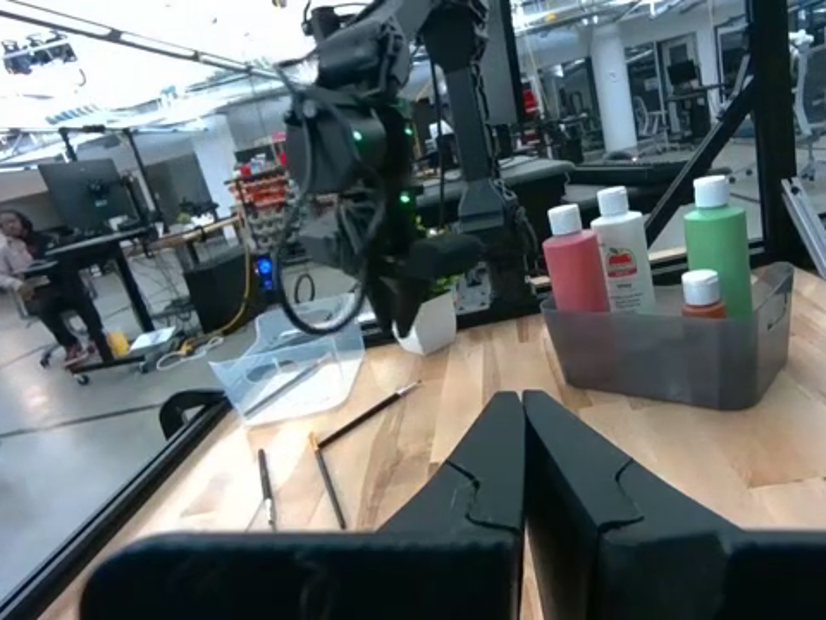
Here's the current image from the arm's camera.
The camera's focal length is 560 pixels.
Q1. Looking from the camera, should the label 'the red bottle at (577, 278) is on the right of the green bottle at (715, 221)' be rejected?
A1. yes

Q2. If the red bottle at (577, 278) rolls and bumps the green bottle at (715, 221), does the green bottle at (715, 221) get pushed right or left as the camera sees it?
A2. right

